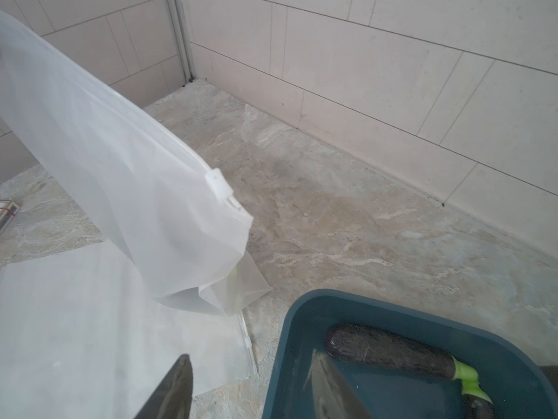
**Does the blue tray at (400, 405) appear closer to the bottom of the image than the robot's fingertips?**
Yes.

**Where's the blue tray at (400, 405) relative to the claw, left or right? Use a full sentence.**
Measured against the claw, the blue tray at (400, 405) lies right.

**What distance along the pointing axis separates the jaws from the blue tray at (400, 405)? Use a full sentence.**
Looking down the gripper's axis, the fingertips are behind the blue tray at (400, 405) by 10 centimeters.

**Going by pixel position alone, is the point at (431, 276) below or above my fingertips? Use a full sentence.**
In the frame, the point at (431, 276) is above the fingertips.

